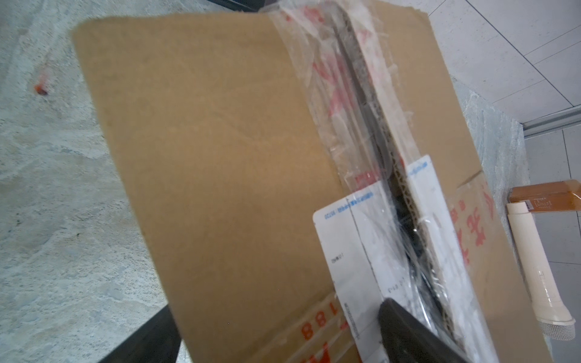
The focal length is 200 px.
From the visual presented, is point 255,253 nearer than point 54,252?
Yes

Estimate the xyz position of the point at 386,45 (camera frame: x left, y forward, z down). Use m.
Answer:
(-0.058, 0.110, -0.075)

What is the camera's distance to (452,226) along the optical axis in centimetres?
11.0

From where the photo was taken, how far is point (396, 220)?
0.10m

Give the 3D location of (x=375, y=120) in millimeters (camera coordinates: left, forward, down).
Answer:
(-46, 98, -33)

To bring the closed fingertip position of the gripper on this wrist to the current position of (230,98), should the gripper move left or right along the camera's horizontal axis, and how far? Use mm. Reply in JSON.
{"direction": "left", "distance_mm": 18}

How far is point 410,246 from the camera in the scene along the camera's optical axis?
0.10 meters

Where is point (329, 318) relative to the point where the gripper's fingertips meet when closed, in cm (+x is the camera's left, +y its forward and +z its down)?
(-2.0, -1.4, -0.5)

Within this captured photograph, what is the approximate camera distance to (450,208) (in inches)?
4.42

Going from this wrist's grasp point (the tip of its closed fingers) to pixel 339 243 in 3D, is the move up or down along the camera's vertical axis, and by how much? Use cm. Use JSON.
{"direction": "up", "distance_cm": 3.1}

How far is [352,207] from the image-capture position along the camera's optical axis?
91mm

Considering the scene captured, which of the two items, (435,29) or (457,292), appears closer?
(457,292)

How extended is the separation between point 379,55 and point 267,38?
60 mm

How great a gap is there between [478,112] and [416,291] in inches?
20.55

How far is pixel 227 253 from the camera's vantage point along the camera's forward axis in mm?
68

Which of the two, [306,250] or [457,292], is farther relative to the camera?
[457,292]

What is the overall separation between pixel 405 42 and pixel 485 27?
15.86 inches

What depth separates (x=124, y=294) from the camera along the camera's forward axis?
0.515ft

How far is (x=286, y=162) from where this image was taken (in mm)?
81

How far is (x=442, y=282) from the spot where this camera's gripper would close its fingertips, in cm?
8.0

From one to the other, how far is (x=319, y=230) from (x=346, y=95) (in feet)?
0.20

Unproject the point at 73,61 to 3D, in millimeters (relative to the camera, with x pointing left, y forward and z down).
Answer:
(169, 165, -101)

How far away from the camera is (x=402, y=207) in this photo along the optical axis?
100mm

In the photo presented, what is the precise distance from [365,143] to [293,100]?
0.131 ft

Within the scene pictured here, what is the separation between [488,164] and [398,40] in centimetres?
46.6

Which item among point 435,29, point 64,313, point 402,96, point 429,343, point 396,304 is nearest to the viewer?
point 429,343

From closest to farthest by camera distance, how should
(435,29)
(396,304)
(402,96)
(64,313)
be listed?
(396,304) < (402,96) < (64,313) < (435,29)
